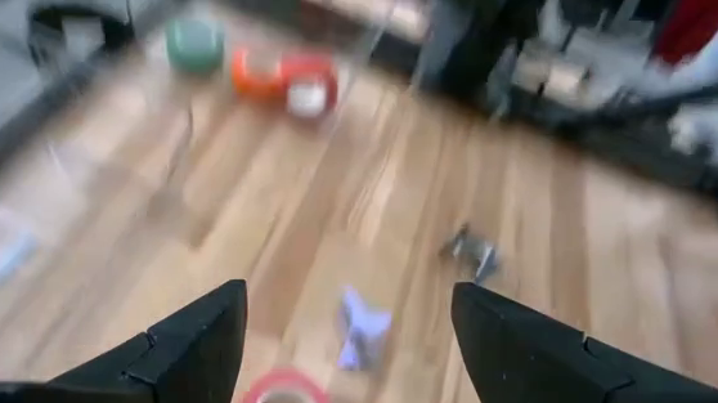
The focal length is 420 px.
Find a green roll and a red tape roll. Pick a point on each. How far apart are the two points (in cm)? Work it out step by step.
Green roll: at (196, 37), depth ≈ 46.3 cm
Red tape roll: at (283, 381), depth ≈ 28.7 cm
Gap in the image plane ≈ 34.0 cm
Depth gap = 46.3 − 28.7 = 17.6 cm
Total distance = √(gap in the image plane² + depth gap²) = √(34.0² + 17.6²) = 38.3 cm
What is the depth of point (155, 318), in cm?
31.7
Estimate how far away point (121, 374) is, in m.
0.06
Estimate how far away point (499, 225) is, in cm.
43.9
